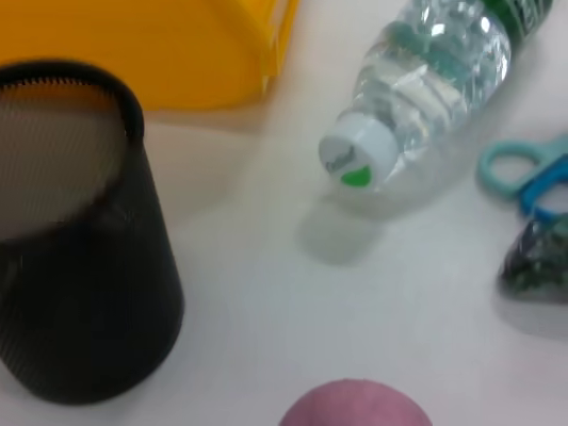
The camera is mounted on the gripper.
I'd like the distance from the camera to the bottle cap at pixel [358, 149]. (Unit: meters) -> Around 0.271 meters.
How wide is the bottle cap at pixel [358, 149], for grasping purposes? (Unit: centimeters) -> Around 3.1 centimeters.
